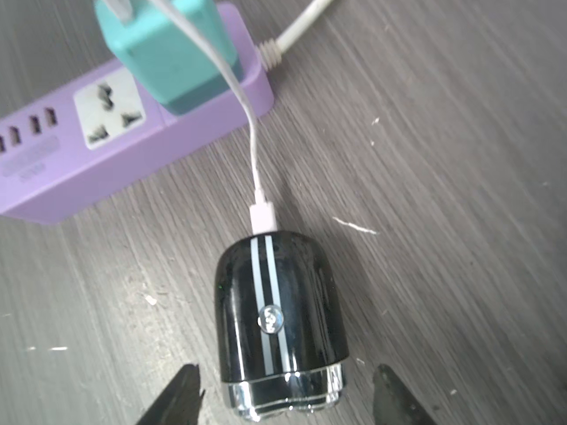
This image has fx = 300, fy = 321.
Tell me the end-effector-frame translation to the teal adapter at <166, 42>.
Left by 1.9 inches, then up by 3.5 inches, then forward by 2.4 inches
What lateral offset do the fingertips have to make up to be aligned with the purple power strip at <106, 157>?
Left by 3.8 inches
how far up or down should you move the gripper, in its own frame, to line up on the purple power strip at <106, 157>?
Up by 1.7 inches
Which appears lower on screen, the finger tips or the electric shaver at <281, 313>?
The finger tips
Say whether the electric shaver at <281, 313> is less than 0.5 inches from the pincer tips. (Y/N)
N
